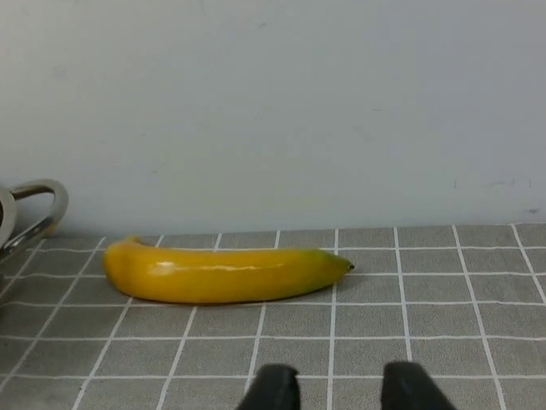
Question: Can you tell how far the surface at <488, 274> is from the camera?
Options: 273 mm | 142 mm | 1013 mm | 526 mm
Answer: 526 mm

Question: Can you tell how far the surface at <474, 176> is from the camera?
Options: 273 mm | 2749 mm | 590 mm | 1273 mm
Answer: 590 mm

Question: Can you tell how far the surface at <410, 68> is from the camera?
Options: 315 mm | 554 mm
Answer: 554 mm

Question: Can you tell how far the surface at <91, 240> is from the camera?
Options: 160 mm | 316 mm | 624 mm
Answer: 624 mm

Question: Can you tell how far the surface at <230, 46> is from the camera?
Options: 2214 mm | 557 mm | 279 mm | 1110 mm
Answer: 557 mm

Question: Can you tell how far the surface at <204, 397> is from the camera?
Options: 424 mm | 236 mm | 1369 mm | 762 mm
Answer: 424 mm

